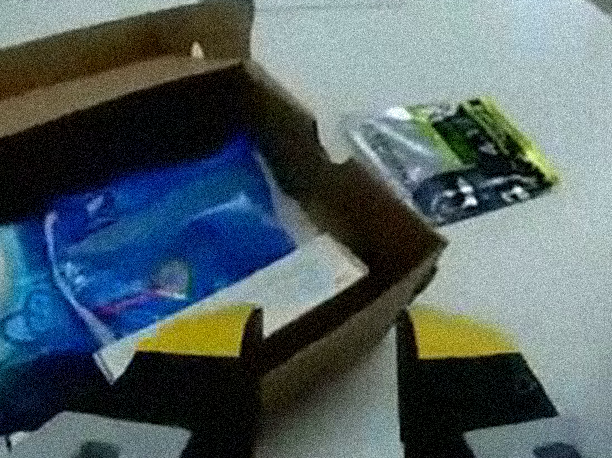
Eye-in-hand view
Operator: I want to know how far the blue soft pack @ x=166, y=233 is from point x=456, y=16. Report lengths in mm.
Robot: 496 millimetres
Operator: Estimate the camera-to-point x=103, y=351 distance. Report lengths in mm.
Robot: 170 millimetres
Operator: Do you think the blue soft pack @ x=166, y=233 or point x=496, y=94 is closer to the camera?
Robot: The blue soft pack @ x=166, y=233
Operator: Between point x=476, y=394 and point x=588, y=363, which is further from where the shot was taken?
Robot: Point x=588, y=363
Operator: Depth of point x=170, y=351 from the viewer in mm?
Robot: 99 millimetres
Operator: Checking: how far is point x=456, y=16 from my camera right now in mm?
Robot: 540 millimetres
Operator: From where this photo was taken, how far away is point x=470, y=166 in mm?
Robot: 358 millimetres
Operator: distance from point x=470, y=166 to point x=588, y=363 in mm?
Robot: 180 millimetres
